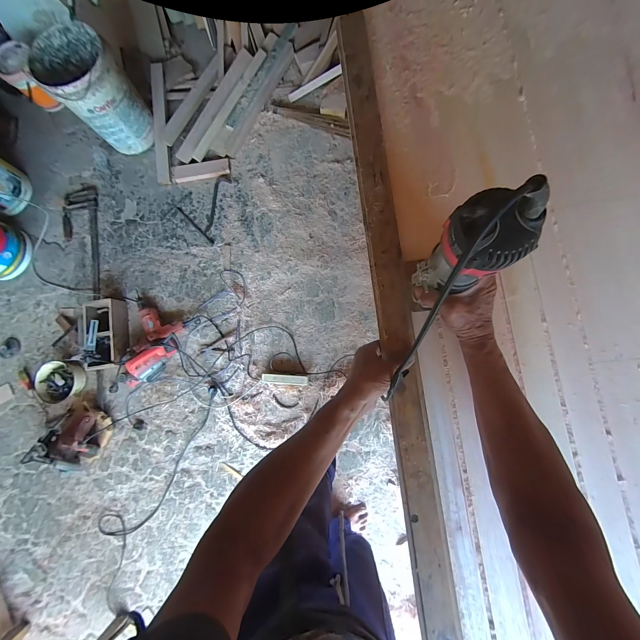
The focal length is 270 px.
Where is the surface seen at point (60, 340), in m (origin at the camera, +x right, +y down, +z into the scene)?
(-1.217, 0.097, 1.268)

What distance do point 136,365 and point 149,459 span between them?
42.0cm

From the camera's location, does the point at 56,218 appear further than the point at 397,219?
Yes

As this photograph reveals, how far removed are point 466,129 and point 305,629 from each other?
30.93 inches

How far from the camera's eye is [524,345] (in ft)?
1.40

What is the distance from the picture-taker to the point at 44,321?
1300 millimetres

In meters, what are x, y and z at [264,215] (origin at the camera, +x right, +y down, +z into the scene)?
(-0.271, -0.508, 1.310)

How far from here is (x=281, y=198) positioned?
1319 mm

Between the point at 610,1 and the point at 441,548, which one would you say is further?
the point at 610,1

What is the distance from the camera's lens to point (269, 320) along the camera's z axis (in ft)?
4.08

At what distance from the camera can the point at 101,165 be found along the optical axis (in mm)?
1399

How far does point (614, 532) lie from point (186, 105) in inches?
79.60

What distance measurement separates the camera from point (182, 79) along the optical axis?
140.4 cm

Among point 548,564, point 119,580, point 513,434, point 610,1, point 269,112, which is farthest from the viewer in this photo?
point 269,112

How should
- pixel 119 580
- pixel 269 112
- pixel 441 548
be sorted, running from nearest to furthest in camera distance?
pixel 441 548, pixel 119 580, pixel 269 112

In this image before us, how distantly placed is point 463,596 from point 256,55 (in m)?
2.03

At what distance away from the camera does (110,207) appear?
4.521ft

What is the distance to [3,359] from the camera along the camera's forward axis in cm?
126.0

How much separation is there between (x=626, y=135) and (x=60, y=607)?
7.392 ft

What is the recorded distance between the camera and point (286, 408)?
1188 mm

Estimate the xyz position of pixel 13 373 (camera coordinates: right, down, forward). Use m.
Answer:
(-1.426, 0.250, 1.256)

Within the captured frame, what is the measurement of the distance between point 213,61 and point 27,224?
1267 mm
